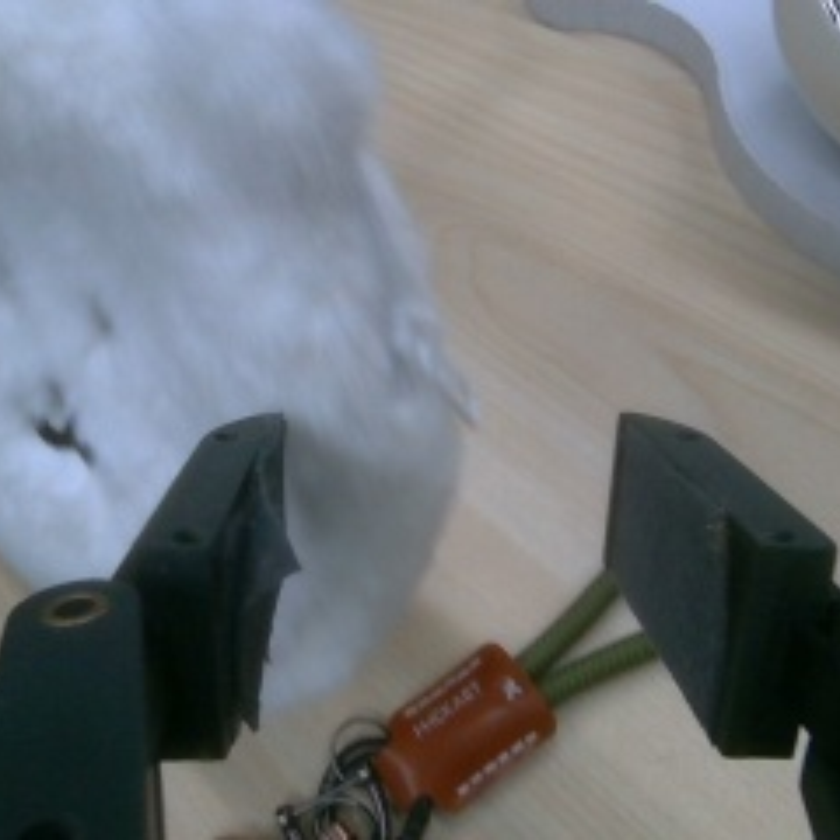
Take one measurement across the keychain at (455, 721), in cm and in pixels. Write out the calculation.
Real size ≈ 2.5 cm
Edge pixels: (433, 684), (492, 783)
Size in pixels = sqrt((492 - 433)^2 + (783 - 684)^2) = 115 px
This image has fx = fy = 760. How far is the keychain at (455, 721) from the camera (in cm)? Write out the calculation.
Depth = focal length * real size / size in pixels = 760 * 2.5 / 115 = 16.5 cm
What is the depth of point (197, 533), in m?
0.071
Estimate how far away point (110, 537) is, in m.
0.141
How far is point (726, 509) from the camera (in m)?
0.076
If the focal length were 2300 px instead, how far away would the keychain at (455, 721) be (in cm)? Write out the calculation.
Depth = focal length * real size / size in pixels = 2300 * 2.5 / 115 = 50.0 cm
